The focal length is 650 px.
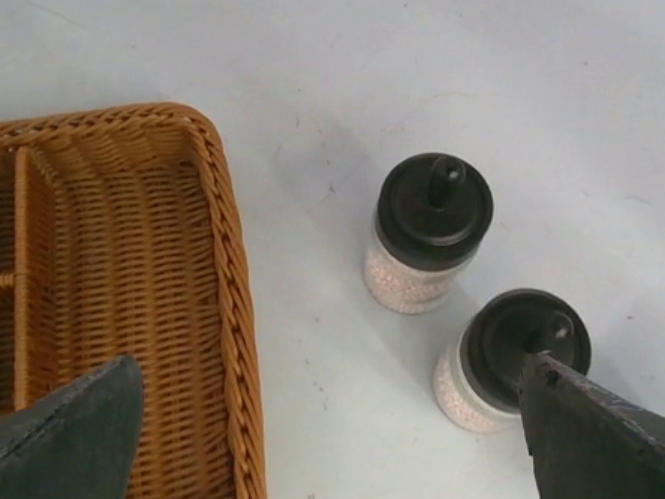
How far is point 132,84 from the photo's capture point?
0.500 metres

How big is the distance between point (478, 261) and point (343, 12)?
0.232 metres

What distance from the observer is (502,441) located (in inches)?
15.99

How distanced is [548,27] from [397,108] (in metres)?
0.148

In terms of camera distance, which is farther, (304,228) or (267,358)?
(304,228)

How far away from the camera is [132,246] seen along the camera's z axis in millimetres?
443

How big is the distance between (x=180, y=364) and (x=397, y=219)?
17.6 centimetres

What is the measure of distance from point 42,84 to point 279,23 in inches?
7.41

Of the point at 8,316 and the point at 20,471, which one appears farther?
the point at 8,316

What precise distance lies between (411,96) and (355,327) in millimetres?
188

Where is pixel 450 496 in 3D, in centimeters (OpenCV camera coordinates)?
(7.4, 15.5, 39.3)

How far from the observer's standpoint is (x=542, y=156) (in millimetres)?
485

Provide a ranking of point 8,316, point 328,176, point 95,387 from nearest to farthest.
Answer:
point 95,387, point 8,316, point 328,176

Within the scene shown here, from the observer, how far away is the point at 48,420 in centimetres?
10.0

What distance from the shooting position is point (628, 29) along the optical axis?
531 millimetres

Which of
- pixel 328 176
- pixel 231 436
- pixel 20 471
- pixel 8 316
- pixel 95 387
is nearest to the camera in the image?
pixel 20 471

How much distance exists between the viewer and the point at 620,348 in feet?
1.415

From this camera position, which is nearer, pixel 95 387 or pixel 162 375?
pixel 95 387

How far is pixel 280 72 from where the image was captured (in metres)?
0.507

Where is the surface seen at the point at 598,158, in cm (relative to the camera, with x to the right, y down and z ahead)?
(20.0, -6.8, 48.6)

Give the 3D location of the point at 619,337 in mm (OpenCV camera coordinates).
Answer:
(196, 61, 434)

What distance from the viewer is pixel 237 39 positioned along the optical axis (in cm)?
51.8

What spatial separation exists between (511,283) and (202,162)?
22.3cm
